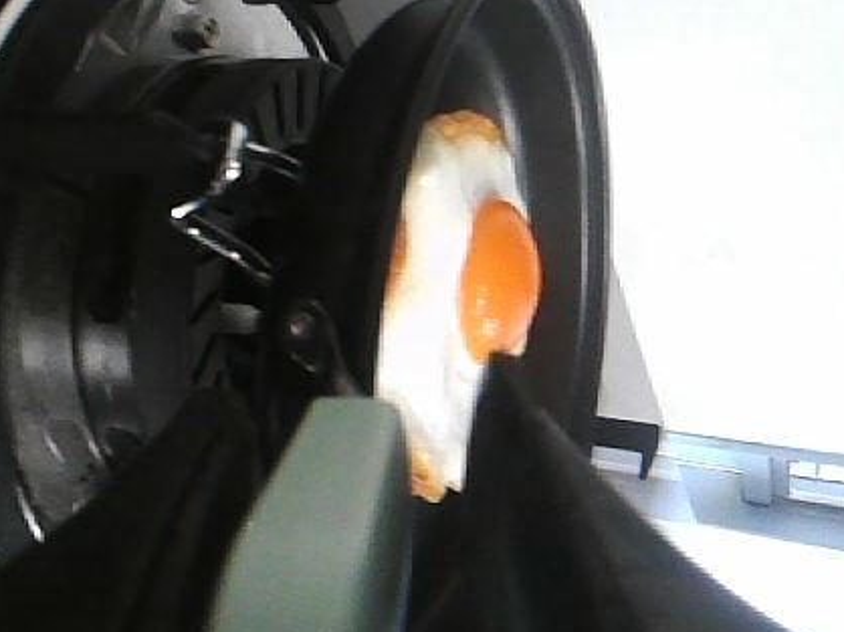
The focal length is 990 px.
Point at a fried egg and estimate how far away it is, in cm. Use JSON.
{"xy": [463, 295], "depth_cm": 22.2}
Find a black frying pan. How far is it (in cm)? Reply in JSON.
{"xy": [497, 45], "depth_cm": 24.2}
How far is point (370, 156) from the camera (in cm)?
16.4
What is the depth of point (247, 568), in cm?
8.3
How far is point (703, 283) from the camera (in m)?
0.800
